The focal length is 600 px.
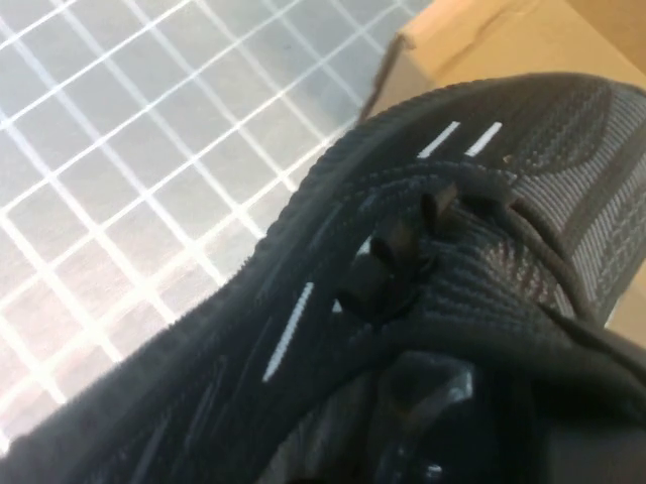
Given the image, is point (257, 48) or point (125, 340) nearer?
point (125, 340)

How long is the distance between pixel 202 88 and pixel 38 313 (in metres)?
0.18

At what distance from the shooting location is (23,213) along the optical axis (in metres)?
0.39

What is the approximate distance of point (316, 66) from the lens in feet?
1.45

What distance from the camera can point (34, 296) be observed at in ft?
1.25

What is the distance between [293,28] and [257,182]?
12.2cm

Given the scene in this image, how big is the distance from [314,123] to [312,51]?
0.06 meters

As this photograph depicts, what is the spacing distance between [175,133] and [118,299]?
11.9 centimetres

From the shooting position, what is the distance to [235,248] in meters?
0.40

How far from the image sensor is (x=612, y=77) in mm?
461

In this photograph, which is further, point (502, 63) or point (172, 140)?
point (502, 63)

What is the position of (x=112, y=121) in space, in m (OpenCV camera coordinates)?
(-0.137, -0.087, 0.415)

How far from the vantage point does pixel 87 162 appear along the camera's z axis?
407 mm

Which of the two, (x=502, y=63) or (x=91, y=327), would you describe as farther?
(x=502, y=63)

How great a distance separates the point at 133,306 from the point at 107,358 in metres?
0.04

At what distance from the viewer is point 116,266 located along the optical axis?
0.39 meters

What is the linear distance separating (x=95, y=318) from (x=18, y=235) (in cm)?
7.3

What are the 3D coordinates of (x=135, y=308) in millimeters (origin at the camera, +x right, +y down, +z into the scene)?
(-114, 37, 388)

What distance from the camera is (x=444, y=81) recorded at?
0.45 metres

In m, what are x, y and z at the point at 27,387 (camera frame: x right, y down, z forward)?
(-0.173, 0.084, 0.370)

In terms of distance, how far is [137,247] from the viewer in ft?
1.30
